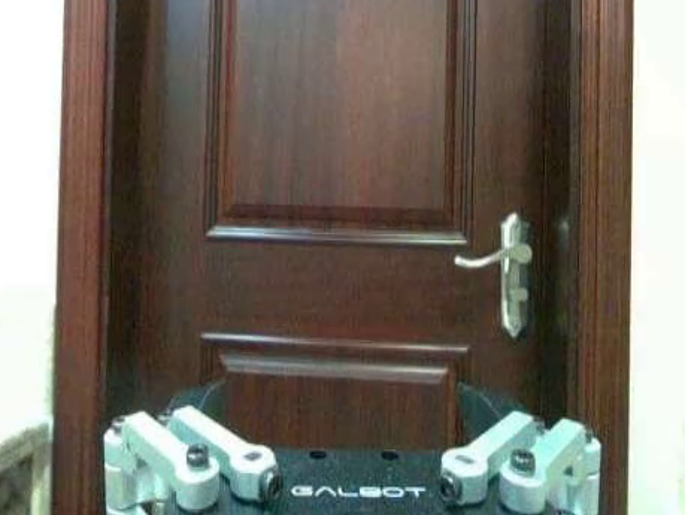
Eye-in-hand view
1. How far from the camera would you say point x=412, y=151 is, in cm? Roughly is fine. Just the number.
80
2. What's the depth to point x=39, y=151, in cm? Roughly is fine. Just the number.
72
3. Depth of point x=578, y=409 from the viewer, in cm? Roughly is fine. Just the number.
69
